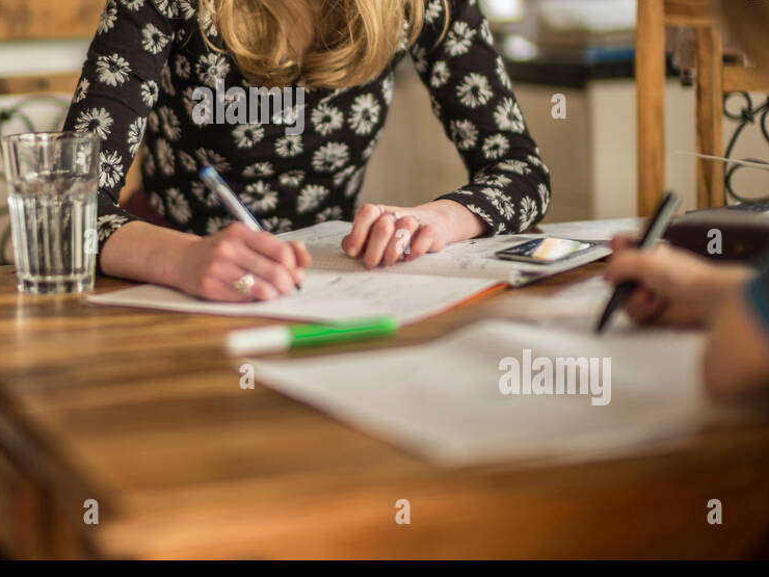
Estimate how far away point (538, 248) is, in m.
1.069
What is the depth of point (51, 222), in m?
0.988
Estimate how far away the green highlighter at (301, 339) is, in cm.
79.1
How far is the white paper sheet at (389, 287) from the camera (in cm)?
96.6
